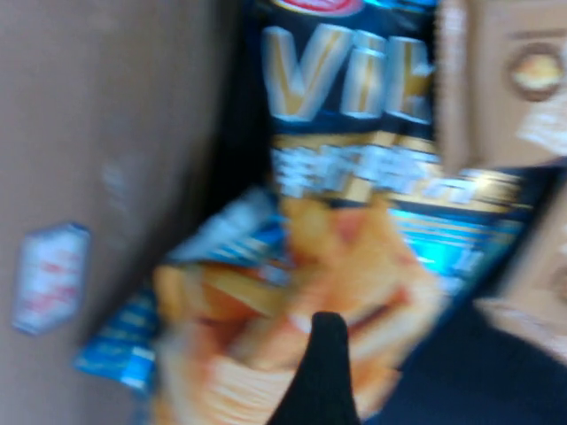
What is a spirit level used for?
Checking if a surface is level
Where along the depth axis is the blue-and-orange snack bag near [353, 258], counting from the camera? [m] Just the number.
0.193
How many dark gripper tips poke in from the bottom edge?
One
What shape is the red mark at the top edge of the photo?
Oval, partly cut off
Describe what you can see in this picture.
A blurry close-up shows a dark blue package with big pale letters and orange-yellow food pictured on it, with brown surfaces on either side and a black gripper tip at the bottom.
